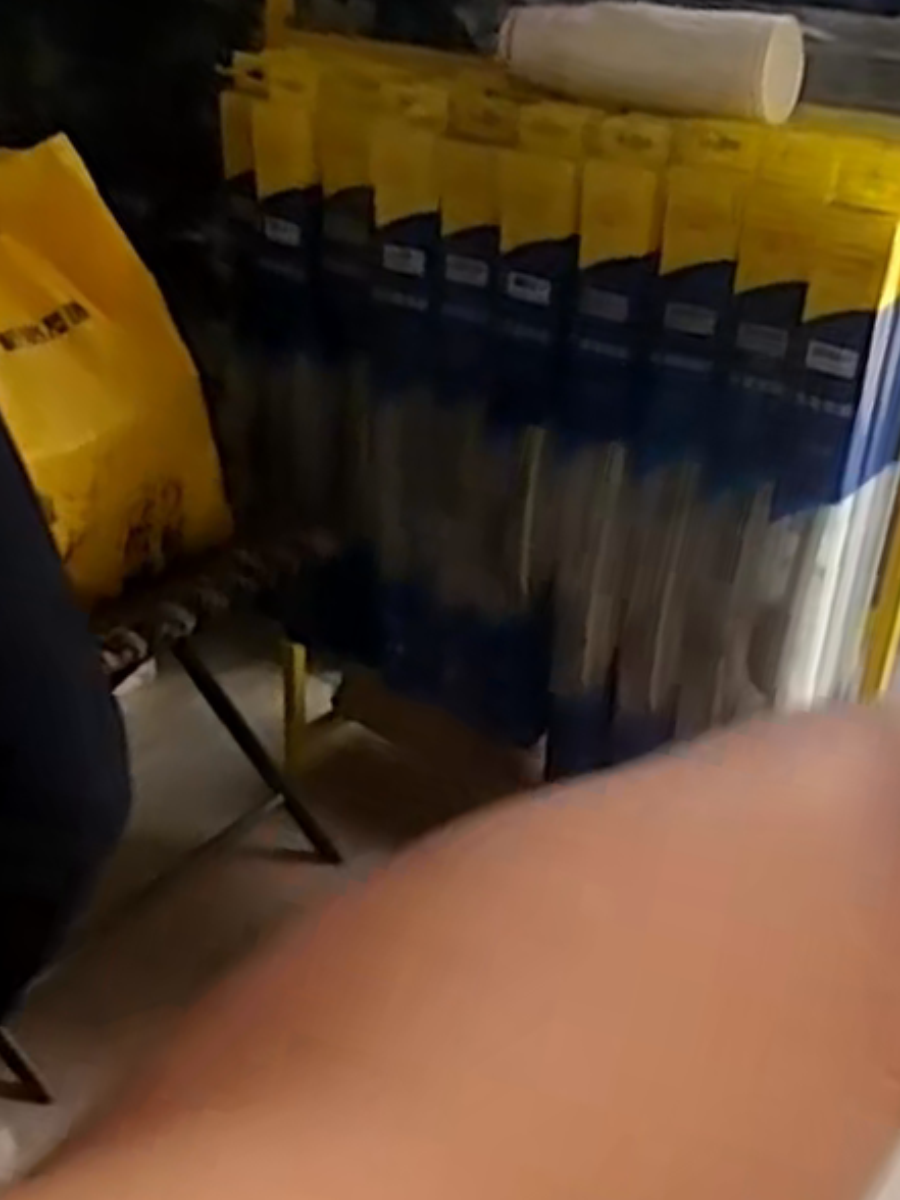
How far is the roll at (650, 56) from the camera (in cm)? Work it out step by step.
Endpoints: (498, 39), (804, 72)
Actual span ≈ 23.2 cm
Span in pixels = √((804 - 498)² + (72 - 39)²) = 308 px
Focal length ≈ 1350 px
Depth = focal length × actual span / span in pixels = 1350 × 23.2 / 308 = 101.7 cm
